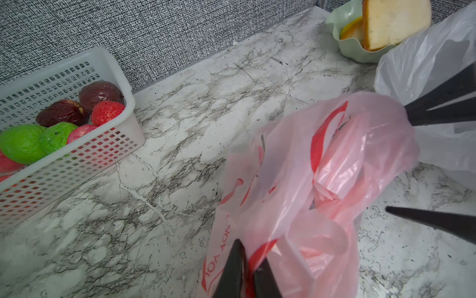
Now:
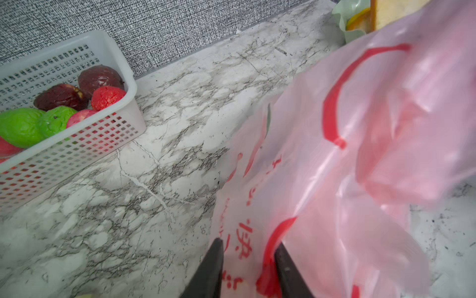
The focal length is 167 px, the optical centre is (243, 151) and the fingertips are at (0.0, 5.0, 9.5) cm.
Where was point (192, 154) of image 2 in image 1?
[191, 166]
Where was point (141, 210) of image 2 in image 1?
[140, 224]
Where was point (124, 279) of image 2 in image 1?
[122, 294]
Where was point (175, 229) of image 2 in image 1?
[173, 242]
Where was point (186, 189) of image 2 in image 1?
[184, 201]
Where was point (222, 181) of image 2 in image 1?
[220, 192]
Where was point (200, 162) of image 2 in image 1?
[199, 173]
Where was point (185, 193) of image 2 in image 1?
[184, 205]
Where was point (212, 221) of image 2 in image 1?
[210, 234]
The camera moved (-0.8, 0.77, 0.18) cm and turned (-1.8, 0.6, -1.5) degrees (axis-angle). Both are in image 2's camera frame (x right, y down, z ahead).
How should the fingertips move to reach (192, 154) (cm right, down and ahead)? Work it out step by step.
Match in image 1: (191, 166)
Lens distortion: small
Corrected for the turn = (191, 166) rotated by (1.8, -0.6, 1.5) degrees = (189, 159)
Disparity in y = 159 - 154 = 5 px, too small to triangulate
Estimated depth ~ 32.5 cm
Right of the camera = (x - centre x) * depth / focal length = (192 - 243) * 32.5 / 167 = -9.9 cm
Down from the camera = (y - centre y) * depth / focal length = (154 - 151) * 32.5 / 167 = 0.6 cm
From the fingertips = (right, down, depth) - fingertips = (-9.9, 0.6, 32.5) - (0.0, 5.0, 9.5) = (-9.9, -4.4, 23.0) cm
Would closing now pinch that exact spot? no
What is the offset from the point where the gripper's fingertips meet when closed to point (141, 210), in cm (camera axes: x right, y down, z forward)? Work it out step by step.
Match in image 1: (140, 224)
Lens distortion: small
Corrected for the turn = (140, 224) rotated by (1.8, -0.6, 1.5) degrees = (137, 216)
Disparity in y = 216 - 210 = 6 px, too small to triangulate
Estimated depth ~ 28.4 cm
Right of the camera ~ -17.3 cm
Down from the camera ~ 9.5 cm
From the fingertips = (right, down, depth) - fingertips = (-17.3, 9.5, 28.4) - (0.0, 5.0, 9.5) = (-17.3, 4.5, 18.9) cm
Would closing now pinch that exact spot? no
